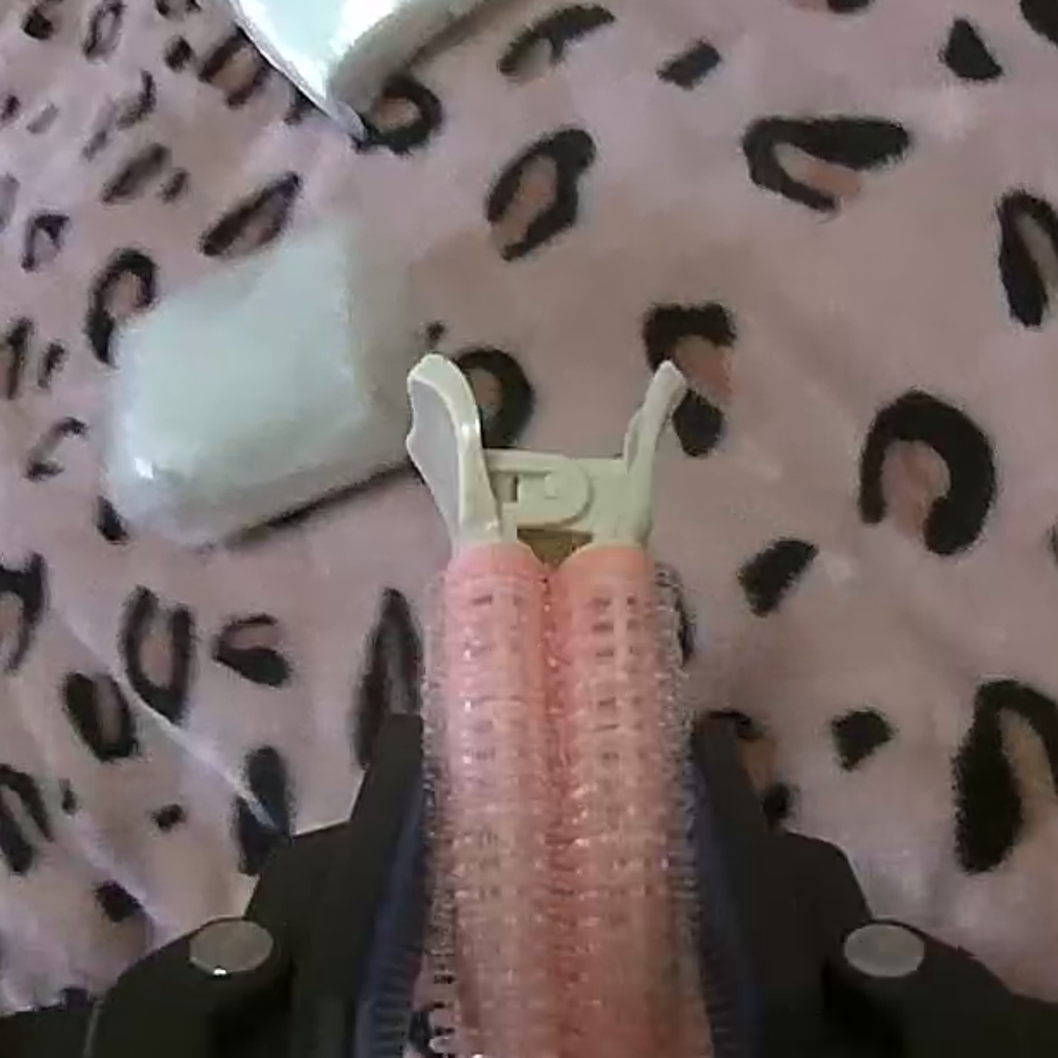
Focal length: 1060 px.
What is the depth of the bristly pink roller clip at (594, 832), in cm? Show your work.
Real size ≈ 2.6 cm
Opposite edges: (431, 837), (686, 830)
Size in the image = √((686 − 431)² + (837 − 830)²) = 255 px
Depth = focal length × real size / size in the image = 1060 × 2.6 / 255 = 10.8 cm
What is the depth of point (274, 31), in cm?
29.2
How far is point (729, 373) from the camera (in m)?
0.233
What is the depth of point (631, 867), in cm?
10.1
